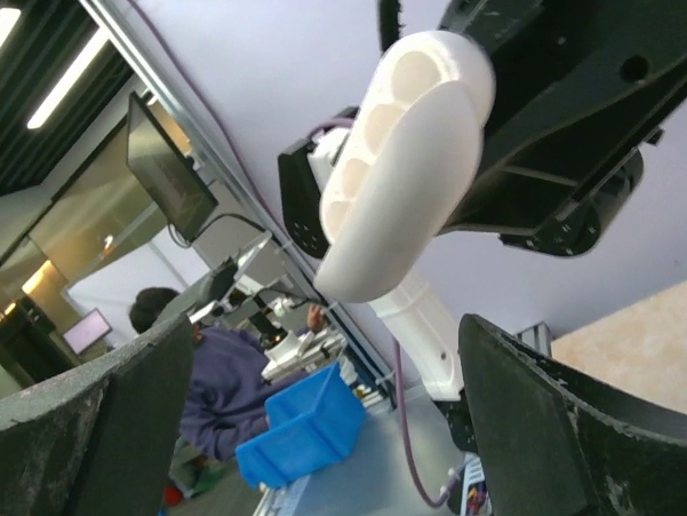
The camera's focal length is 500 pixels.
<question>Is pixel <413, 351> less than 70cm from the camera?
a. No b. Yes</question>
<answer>b. Yes</answer>
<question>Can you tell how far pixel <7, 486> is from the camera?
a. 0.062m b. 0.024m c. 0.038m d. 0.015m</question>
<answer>a. 0.062m</answer>
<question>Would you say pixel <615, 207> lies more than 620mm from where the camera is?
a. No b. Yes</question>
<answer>a. No</answer>
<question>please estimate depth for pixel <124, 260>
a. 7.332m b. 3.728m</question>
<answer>b. 3.728m</answer>
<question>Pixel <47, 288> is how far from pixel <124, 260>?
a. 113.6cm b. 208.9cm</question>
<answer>a. 113.6cm</answer>
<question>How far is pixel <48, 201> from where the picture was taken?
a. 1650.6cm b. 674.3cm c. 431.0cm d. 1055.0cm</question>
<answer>c. 431.0cm</answer>
